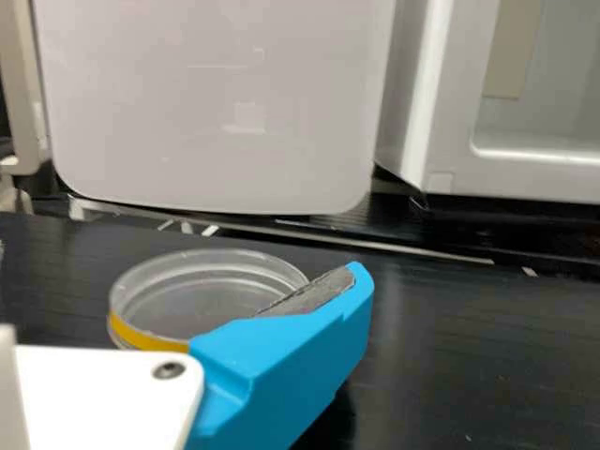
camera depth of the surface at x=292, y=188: 14.7 in
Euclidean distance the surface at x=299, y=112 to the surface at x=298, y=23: 2.6 in
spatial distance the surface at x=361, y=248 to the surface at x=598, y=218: 7.7 in
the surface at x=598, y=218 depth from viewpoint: 13.9 in
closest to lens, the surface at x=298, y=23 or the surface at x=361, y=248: the surface at x=298, y=23
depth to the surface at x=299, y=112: 13.8 in
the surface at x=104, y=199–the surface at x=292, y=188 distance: 6.9 in
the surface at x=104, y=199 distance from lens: 15.6 in
